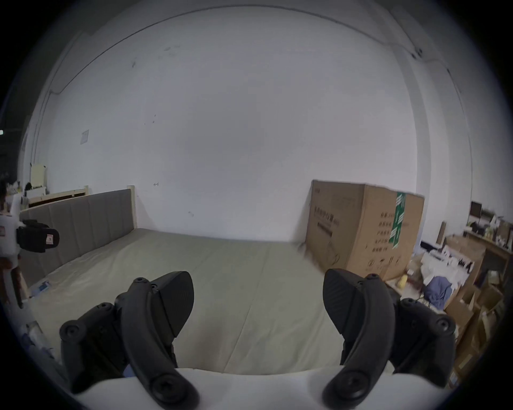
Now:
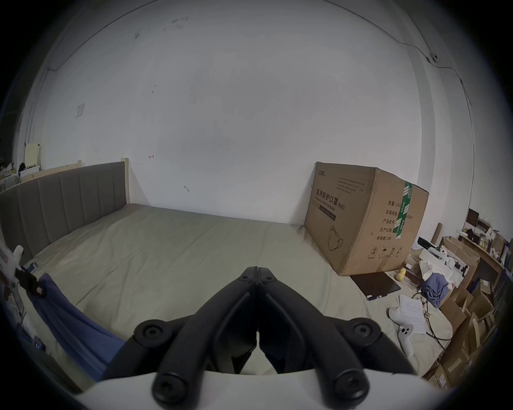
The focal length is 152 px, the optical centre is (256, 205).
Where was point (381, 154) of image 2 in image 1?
[376, 163]
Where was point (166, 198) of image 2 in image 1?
[172, 223]
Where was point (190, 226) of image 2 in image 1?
[196, 250]
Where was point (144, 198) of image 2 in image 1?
[151, 223]
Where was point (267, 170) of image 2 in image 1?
[265, 192]
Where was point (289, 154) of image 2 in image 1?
[285, 175]
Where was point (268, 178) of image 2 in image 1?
[267, 200]
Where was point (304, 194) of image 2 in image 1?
[303, 212]
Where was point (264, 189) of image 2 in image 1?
[264, 211]
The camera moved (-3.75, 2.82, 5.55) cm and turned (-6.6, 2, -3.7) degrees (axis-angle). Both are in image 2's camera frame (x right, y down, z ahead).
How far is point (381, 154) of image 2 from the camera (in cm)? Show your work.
In image 1: (376, 163)
Lens distortion: too large to triangulate
Estimated depth ≈ 100.0 cm
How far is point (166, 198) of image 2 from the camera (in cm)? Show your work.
In image 1: (172, 223)
Lens distortion: too large to triangulate
Estimated depth ≈ 106.7 cm
